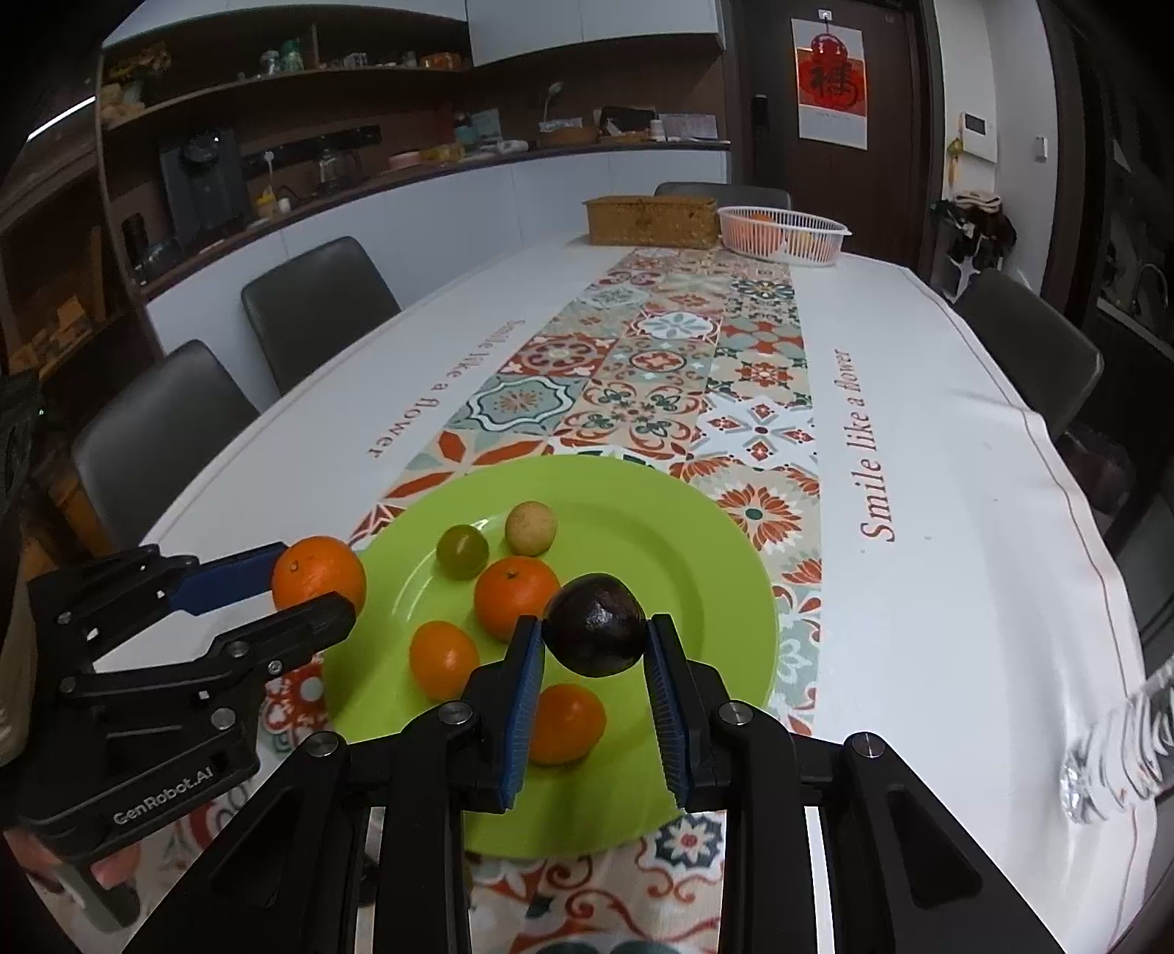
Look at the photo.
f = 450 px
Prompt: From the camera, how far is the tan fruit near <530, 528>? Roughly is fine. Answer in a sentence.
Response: The tan fruit near <530, 528> lies at roughly 23 centimeters from the camera.

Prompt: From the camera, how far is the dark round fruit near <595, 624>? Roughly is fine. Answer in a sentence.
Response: The dark round fruit near <595, 624> lies at roughly 11 centimeters from the camera.

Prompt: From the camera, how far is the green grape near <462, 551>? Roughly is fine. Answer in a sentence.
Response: The green grape near <462, 551> lies at roughly 22 centimeters from the camera.

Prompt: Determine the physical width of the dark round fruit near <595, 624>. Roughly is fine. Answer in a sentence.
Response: Measured across, the dark round fruit near <595, 624> comes to 3 centimeters.

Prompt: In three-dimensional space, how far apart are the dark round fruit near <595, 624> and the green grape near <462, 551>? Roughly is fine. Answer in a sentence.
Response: Taking depth into account, the dark round fruit near <595, 624> and the green grape near <462, 551> are 13 centimeters apart.

